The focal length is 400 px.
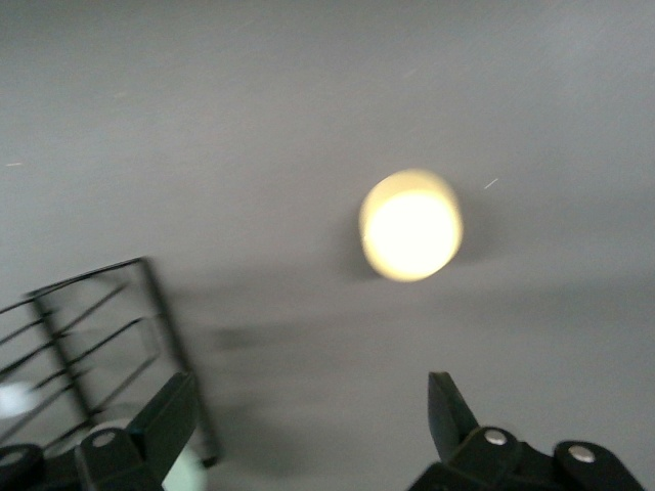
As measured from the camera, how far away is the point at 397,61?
30.9 centimetres

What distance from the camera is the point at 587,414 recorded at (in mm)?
352

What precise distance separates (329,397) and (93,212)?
0.286m

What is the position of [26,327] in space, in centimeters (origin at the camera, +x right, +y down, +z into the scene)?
(-31.2, 8.3, 40.3)

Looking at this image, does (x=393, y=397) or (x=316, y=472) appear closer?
(x=393, y=397)

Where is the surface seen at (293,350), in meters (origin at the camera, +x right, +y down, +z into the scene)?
(-0.035, 0.098, 0.377)

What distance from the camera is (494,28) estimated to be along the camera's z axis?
0.294 metres

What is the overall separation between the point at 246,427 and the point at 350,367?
130mm

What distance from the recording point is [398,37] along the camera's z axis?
0.304 m

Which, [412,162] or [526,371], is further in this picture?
[526,371]

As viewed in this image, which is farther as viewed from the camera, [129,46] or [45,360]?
[45,360]

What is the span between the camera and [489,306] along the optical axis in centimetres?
34.2

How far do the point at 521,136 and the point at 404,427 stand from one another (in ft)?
0.921

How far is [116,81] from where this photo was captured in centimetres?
34.2

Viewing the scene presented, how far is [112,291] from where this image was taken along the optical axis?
1.272ft

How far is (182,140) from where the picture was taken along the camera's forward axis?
1.135ft

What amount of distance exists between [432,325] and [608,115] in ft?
0.707

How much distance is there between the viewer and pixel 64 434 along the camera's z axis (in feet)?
1.420

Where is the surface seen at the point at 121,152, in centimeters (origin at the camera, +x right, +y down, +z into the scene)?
(-18.9, -8.5, 35.6)

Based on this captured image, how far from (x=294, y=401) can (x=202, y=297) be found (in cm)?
13.6

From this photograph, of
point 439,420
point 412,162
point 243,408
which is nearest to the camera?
point 439,420

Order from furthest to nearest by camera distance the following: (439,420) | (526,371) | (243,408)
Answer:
(243,408) → (526,371) → (439,420)

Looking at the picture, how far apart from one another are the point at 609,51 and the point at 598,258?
157 mm
